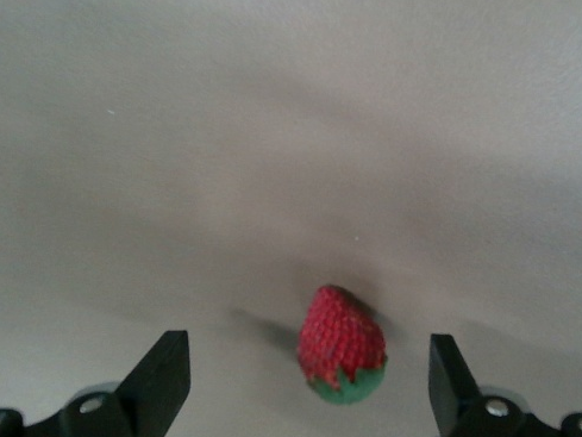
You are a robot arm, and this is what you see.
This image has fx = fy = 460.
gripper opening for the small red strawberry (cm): 3
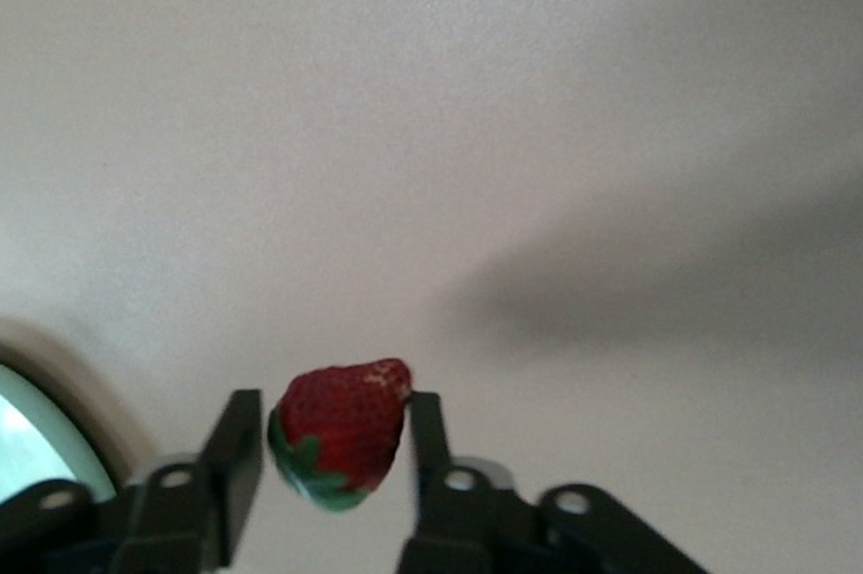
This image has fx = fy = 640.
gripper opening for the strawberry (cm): 3
